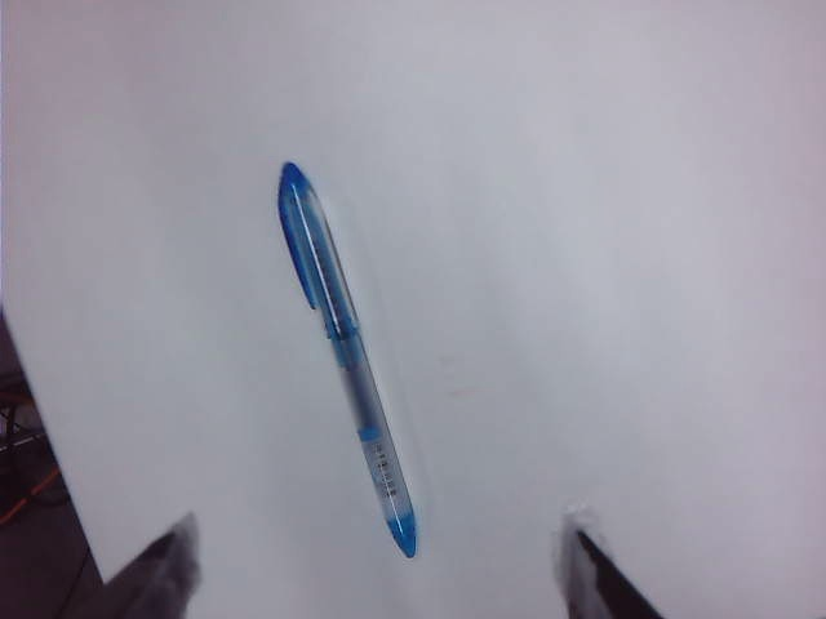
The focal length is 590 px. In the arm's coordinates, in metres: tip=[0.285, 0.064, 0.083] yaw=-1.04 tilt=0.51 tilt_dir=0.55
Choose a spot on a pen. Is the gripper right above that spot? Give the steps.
Pen: at (347, 355)
Spot straight below the gripper: (405, 389)
Gap right in the picture ≈ -0.021 m
Gap up in the picture ≈ 0.014 m
Picture right, in the arm's axes = (cos(yaw), sin(yaw)) = (cos(-1.04), sin(-1.04)) = (0.506, -0.862)
Picture up, in the arm's axes = (-sin(yaw), cos(yaw)) = (0.862, 0.506)
Move = gap right × picture right + gap up × picture up = -0.021 × (0.506, -0.862) + 0.014 × (0.862, 0.506) = (0.001, 0.025) m
Target = tip + move = (0.285, 0.064) + (0.001, 0.025) = (0.286, 0.089) m
Distance to move = √(0.001² + 0.025²) = 0.025 m
Lined up (within 0.02 m)? 0.025 ≥ 0.02, so no
